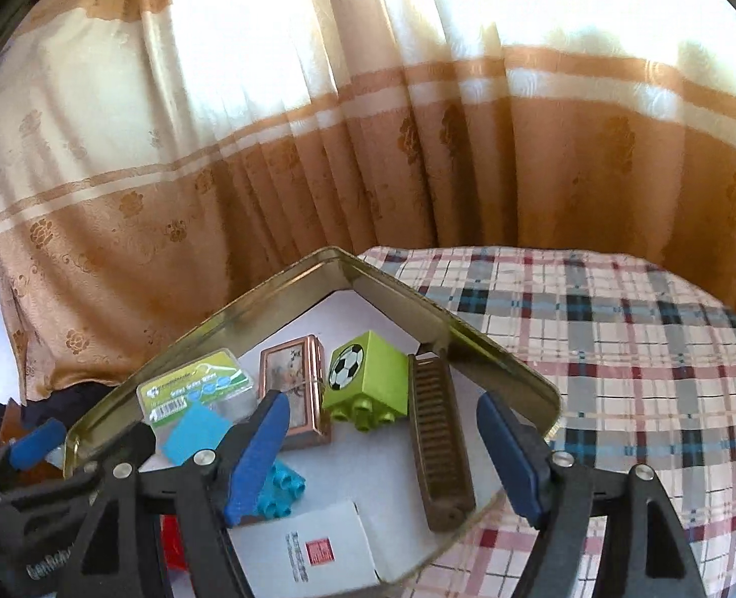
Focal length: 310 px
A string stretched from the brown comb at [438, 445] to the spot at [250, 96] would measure 81.6cm.
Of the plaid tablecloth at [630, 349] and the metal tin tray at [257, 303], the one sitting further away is the metal tin tray.
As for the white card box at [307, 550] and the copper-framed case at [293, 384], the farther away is the copper-framed case.
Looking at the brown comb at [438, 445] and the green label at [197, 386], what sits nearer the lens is the brown comb.
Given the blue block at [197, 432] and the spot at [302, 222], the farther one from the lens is the spot at [302, 222].
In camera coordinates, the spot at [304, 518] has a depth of 10.8cm.
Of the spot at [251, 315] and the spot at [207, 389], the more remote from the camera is the spot at [251, 315].
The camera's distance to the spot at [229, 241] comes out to 105.9cm.
